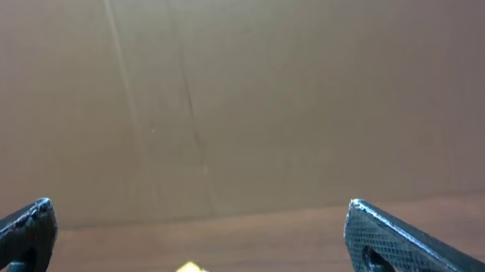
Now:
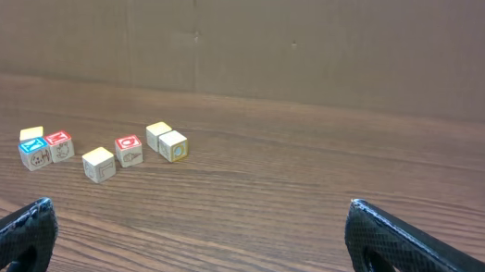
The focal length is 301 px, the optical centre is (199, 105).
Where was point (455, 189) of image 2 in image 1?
out of view
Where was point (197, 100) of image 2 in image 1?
[218, 225]
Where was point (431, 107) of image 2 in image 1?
[439, 188]
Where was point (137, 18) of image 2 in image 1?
[150, 161]
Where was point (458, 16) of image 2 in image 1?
[423, 106]
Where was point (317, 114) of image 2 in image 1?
[333, 217]
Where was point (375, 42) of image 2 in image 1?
[362, 140]
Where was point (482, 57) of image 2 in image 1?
[462, 135]
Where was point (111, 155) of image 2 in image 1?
out of view
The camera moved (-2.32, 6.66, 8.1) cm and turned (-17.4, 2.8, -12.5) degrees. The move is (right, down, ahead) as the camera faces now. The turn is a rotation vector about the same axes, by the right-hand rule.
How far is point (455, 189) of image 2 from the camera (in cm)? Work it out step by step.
In image 1: out of view, so can't triangulate
Depth by eye: about 37.9 cm
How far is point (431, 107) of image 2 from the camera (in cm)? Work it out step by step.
In image 1: (439, 188)
Lens distortion: small
Corrected for the turn = (439, 188) rotated by (17.4, -2.8, 12.5) degrees = (391, 138)
Parallax in x = 391 - 431 = -40 px
Pixels from centre = 391 - 199 = 192 px
Depth = (focal length * move right - pixels from centre * move ahead) / parallax = (301 * (-2.32) - 192 * 8.1) / (-40) = (-698.32 - 1555.2) / (-40) = -2253.52 / (-40) = 56.3 cm
